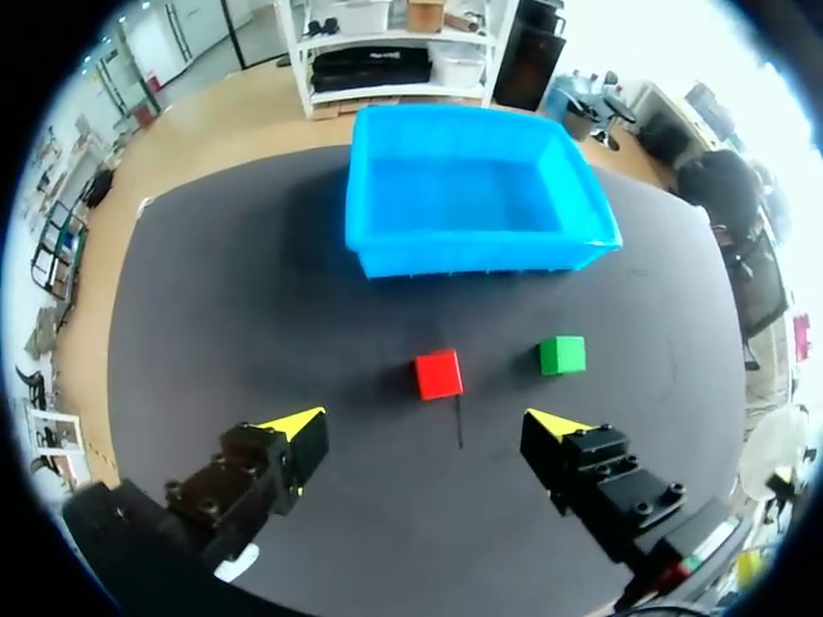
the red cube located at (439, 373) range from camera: 7.3 inches.
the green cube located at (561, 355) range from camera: 7.8 inches.
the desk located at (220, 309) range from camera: 8.3 inches.
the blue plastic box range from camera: 8.5 inches.
